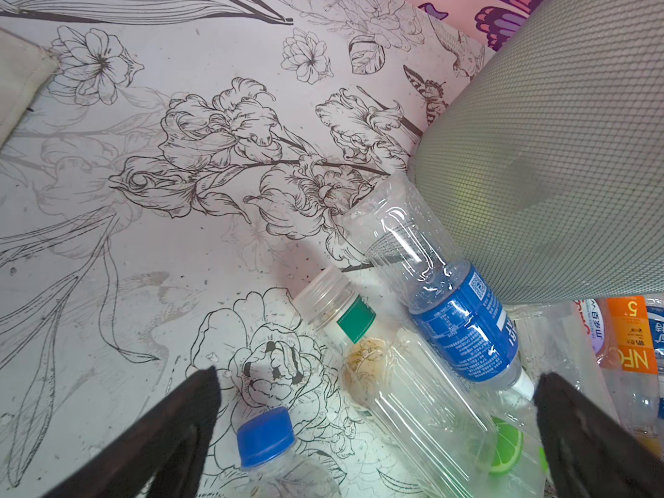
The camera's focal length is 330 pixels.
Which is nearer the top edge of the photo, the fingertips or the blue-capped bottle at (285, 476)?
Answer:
The fingertips
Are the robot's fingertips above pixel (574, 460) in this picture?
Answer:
Yes
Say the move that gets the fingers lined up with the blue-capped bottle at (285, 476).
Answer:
60 mm to the left, 154 mm down
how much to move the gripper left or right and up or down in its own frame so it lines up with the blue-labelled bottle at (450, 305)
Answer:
55 mm to the right, 87 mm down
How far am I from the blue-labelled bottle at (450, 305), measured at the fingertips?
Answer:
Around 164 mm
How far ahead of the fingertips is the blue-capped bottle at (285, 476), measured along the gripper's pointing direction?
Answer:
Around 52 mm
